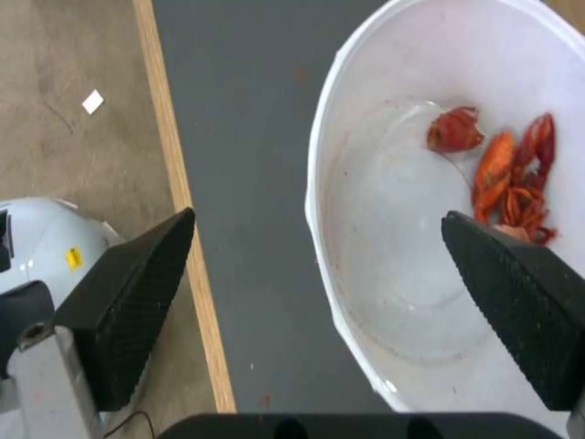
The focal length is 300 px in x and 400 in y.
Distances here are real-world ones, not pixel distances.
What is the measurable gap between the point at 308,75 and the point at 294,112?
0.032 m

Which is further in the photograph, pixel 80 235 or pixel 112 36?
pixel 112 36

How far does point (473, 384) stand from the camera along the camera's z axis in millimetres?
220

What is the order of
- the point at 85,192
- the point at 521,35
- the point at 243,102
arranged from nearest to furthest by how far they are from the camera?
the point at 521,35
the point at 243,102
the point at 85,192

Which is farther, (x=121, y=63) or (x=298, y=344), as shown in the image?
(x=121, y=63)

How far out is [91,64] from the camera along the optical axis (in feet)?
3.503

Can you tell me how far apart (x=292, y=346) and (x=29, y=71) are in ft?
4.328

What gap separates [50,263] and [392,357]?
32.94 inches

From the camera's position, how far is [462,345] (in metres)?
0.259

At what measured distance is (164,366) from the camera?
3.142 ft

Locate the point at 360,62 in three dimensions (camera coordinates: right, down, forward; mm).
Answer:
(49, -85, 215)

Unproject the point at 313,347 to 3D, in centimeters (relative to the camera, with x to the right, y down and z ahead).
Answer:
(1.7, 8.5, 25.9)

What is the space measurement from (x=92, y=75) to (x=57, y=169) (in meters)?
0.280

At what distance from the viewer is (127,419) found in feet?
2.959

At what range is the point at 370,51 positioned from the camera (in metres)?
0.216

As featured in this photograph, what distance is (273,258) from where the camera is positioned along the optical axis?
0.878 ft

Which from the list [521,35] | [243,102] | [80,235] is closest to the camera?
[521,35]

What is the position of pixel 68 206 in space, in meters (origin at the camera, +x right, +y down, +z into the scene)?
(-0.631, -0.026, 0.823)

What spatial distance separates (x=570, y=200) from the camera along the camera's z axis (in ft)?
0.779

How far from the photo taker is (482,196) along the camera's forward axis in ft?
0.879

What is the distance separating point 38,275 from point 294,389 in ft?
2.570

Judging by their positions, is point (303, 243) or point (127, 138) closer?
point (303, 243)

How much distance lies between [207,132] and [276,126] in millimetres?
65
